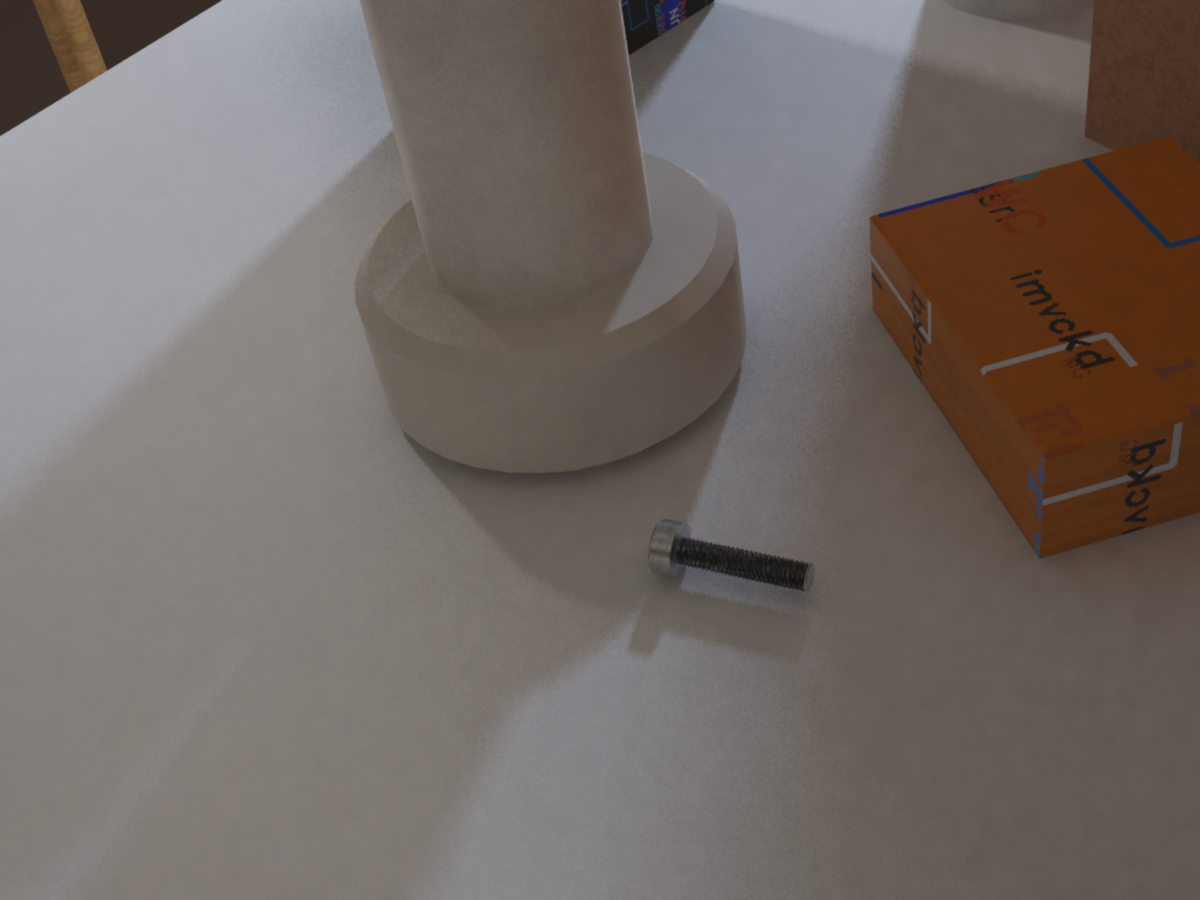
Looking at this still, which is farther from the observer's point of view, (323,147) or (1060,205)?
(323,147)

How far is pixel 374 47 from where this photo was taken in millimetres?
318

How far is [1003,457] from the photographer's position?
1.036 feet

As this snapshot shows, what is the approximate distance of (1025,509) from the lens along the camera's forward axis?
12.27 inches

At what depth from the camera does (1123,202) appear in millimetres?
349

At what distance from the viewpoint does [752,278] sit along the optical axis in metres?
0.395

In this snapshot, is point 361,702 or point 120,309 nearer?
point 361,702

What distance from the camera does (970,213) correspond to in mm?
354

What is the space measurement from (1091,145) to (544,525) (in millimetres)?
188

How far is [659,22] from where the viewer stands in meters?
0.492

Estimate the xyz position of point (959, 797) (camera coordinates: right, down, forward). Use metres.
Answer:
(0.062, 0.060, 0.275)

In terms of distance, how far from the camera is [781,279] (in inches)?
15.46

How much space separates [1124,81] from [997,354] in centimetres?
12.2

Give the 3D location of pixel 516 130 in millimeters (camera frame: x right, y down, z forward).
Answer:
(-16, -63, 311)

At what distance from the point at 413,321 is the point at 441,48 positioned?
65 millimetres

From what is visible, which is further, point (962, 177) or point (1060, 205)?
point (962, 177)

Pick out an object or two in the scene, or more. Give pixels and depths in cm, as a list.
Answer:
- bolt [722,559]: 31.4 cm

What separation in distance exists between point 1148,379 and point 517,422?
0.128 m
